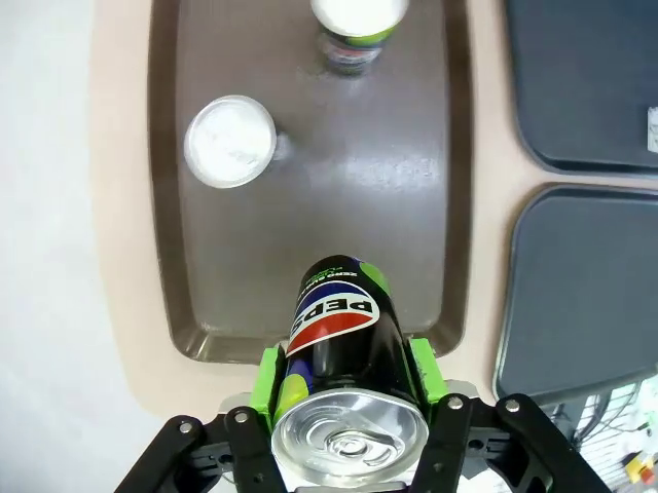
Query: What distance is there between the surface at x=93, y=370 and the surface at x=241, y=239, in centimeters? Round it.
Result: 28 centimeters
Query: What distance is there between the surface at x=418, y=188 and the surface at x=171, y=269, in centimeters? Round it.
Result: 24 centimeters
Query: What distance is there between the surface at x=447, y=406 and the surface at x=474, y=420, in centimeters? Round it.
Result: 1 centimeter
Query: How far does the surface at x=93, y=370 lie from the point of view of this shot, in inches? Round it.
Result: 16 inches
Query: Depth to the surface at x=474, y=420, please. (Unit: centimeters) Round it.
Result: 10 centimeters
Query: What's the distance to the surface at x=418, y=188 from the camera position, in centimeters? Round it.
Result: 33 centimeters
